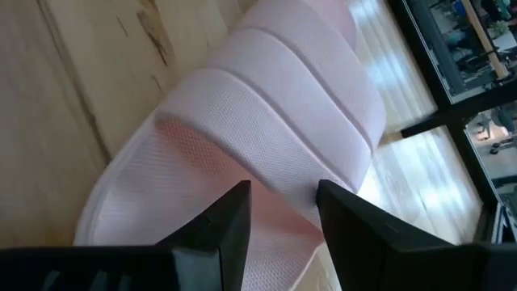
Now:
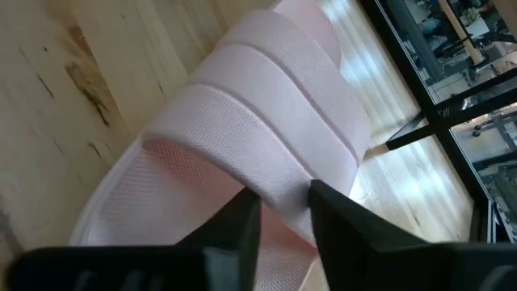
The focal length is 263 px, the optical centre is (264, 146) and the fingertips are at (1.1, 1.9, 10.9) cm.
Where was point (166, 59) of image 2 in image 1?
[213, 19]
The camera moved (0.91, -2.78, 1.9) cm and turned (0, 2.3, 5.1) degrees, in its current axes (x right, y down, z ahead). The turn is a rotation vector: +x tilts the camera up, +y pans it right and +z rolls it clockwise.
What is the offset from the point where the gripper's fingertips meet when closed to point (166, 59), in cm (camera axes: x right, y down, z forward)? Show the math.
Same point in image 1: (213, 19)
Lens distortion: small
Without the rotation = (213, 19) rotated by (0, -2.3, -5.1) degrees = (191, 23)
Disparity in y = 23 − 59 = -36 px
Pixels from centre = 23 − 146 = -123 px
Depth = (focal length × move down − pixels from centre × move ahead) ÷ disparity = (263 × (-2.78) − (-123) × 1.9) ÷ (-36) = (-731.14 − (-233.7)) ÷ (-36) = -497.44 ÷ (-36) = 13.8 cm
Right of the camera = (x − centre x) × depth ÷ focal length = (166 − 264) × 13.8 ÷ 263 = -5.1 cm
Down from the camera = (y − centre y) × depth ÷ focal length = (59 − 146) × 13.8 ÷ 263 = -4.6 cm
From the fingertips = (right, down, depth) − fingertips = (-5.1, -4.6, 13.8) − (1.1, 1.9, 10.9) = (-6.2, -6.5, 2.9) cm
Would the fingertips close on that exact spot? no
